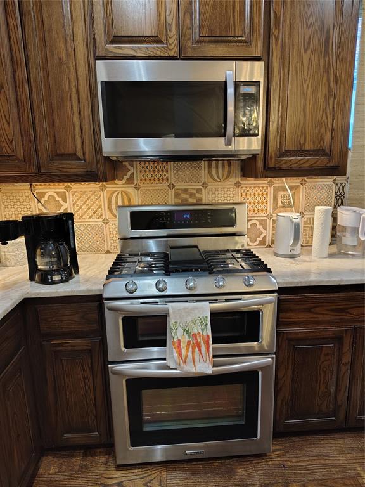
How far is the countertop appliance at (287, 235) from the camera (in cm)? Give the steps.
Opposite edges: (288, 212), (287, 258)
Actual span ≈ 25.3 cm
Apparent span = √((288 - 287)² + (258 - 212)²) = 46 px
Focal length ≈ 340 px
Depth = focal length × actual span / apparent span = 340 × 25.3 / 46 = 187.0 cm
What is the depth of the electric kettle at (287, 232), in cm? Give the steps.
Opposite edges: (289, 212), (286, 257)
Actual span ≈ 25.2 cm
Apparent span = √((289 - 286)² + (257 - 212)²) = 45 px
Depth = focal length × actual span / apparent span = 340 × 25.2 / 45 = 190.4 cm
